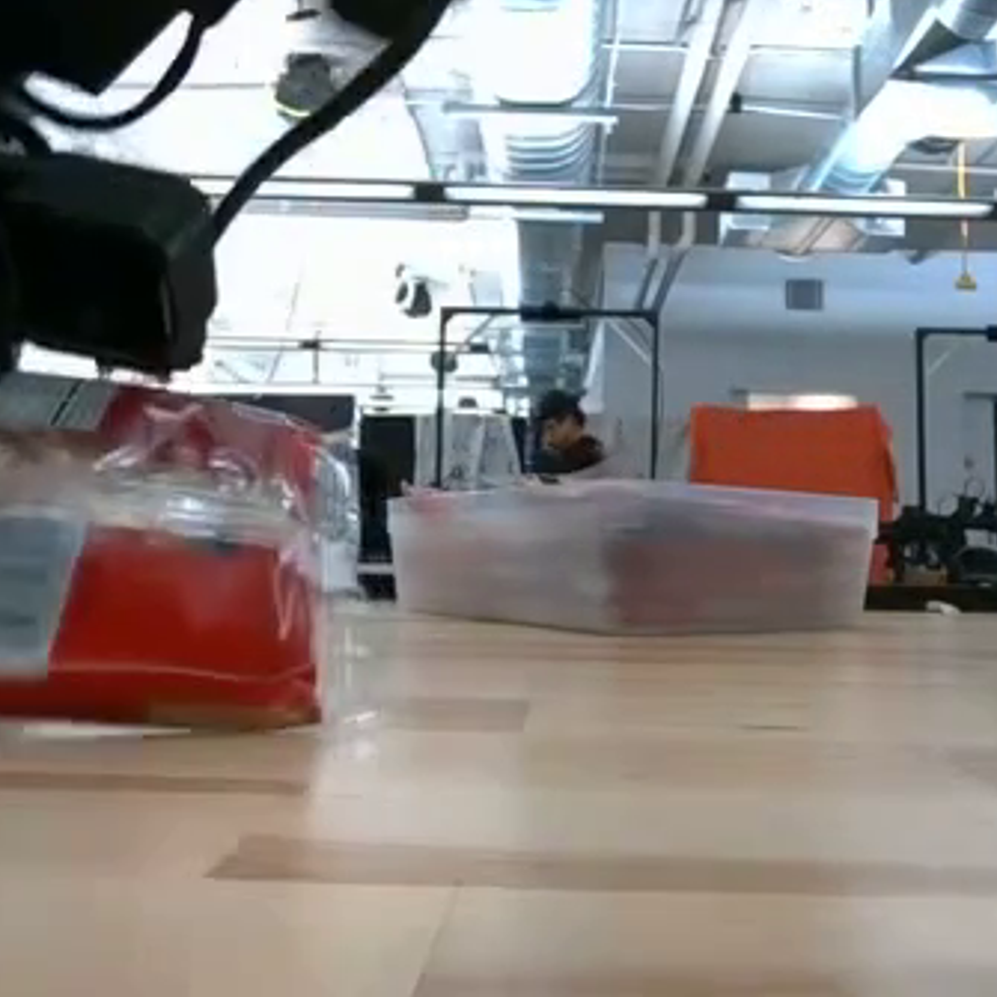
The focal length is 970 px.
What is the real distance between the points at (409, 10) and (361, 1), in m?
0.009
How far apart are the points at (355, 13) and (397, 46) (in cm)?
1.0
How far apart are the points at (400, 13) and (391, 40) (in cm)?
0.4
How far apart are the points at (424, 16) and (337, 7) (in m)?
0.014
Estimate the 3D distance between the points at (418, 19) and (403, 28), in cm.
0.3
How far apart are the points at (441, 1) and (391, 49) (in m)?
0.010
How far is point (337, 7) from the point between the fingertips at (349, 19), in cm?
0.6
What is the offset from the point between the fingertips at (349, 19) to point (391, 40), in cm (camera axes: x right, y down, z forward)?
0.6, 0.2, 0.1
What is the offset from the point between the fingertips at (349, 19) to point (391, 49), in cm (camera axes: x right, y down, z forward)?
0.5, 0.3, 0.3
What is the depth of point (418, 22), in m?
0.141
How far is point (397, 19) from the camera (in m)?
0.138
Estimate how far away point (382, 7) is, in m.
0.132
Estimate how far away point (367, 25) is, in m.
0.133
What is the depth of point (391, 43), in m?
0.139
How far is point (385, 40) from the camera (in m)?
0.138
